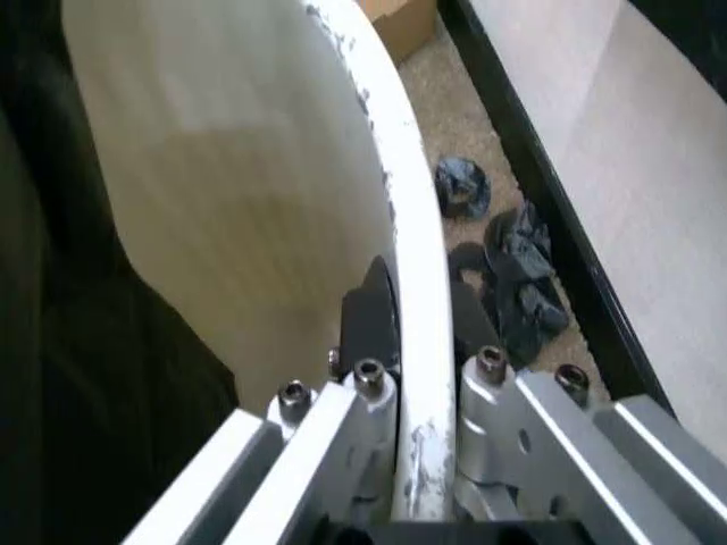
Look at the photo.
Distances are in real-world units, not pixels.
Straight-line distance, point (601, 262) to point (474, 39): 9.2 in.
The distance from the camera to point (501, 52) is 14.6 in.
Of point (481, 56) and point (662, 224), the camera is closer to point (662, 224).
In this image, the depth of point (517, 152) is roughly 15.0 in.
Point (474, 39) has a depth from the camera of 16.1 in.
The z-distance from the camera to point (616, 176) is 10.0 in.
Relative to the camera, point (601, 262) sits at a depth of 11.4 in.
Point (501, 52) and point (662, 224) sit about 8.3 in from each other.
